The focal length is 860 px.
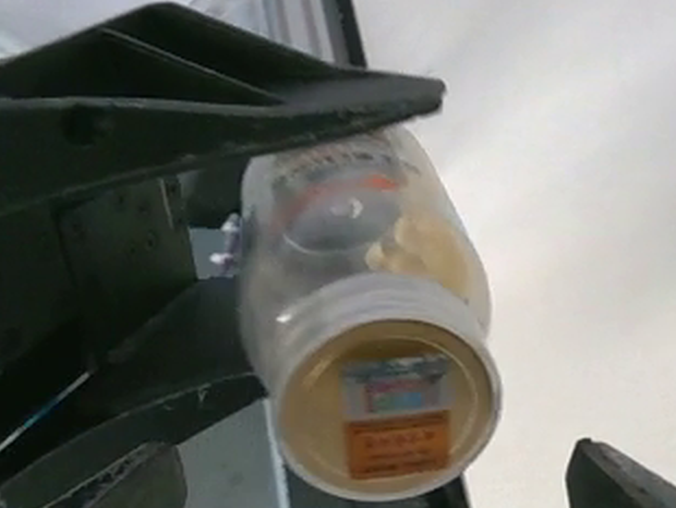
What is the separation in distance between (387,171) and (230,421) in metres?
0.520

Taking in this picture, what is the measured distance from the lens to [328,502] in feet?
1.857

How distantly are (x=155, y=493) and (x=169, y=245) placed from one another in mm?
118

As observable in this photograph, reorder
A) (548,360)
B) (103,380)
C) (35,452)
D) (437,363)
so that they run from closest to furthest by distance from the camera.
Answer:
(437,363)
(35,452)
(103,380)
(548,360)

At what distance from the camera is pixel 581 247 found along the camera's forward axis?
19.15 inches

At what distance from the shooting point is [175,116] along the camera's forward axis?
17.8 cm

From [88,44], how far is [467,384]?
0.120m

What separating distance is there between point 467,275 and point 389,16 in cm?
54.4

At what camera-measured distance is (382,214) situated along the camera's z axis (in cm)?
15.9

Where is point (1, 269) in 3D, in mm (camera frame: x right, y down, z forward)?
(-72, 4, 188)

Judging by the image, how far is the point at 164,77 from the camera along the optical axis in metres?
0.201

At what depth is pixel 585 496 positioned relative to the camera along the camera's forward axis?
5.34 inches

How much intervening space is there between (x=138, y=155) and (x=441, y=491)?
0.384 meters

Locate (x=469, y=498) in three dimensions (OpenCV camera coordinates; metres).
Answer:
(0.078, 0.145, 0.491)

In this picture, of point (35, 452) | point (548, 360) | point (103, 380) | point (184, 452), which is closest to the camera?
point (35, 452)

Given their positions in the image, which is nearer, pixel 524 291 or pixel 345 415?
pixel 345 415

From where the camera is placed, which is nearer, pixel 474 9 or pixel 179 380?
pixel 179 380

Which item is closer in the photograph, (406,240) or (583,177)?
(406,240)

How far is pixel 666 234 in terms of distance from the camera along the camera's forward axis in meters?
0.450

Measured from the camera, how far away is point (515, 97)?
55.4 cm

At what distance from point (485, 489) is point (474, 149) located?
0.221 m

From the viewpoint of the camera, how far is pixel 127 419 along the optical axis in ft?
0.645

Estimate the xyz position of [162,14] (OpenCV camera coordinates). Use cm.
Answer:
(-4.3, -5.8, 22.0)
